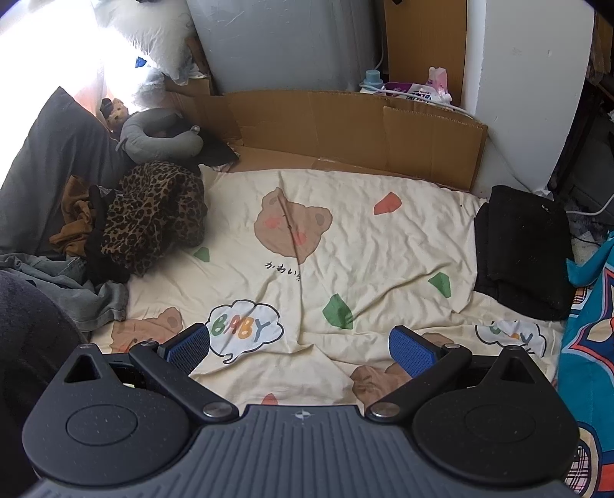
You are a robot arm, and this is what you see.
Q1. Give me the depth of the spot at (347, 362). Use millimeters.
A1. approximately 457 millimeters

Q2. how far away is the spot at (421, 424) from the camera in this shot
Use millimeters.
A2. approximately 48 millimeters

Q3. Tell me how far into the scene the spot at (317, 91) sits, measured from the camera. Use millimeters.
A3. approximately 634 millimeters

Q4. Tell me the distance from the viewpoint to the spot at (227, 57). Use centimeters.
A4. approximately 64.6 centimeters

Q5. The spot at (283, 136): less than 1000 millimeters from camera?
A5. yes

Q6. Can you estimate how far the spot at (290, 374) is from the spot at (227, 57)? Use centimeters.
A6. approximately 83.1 centimeters

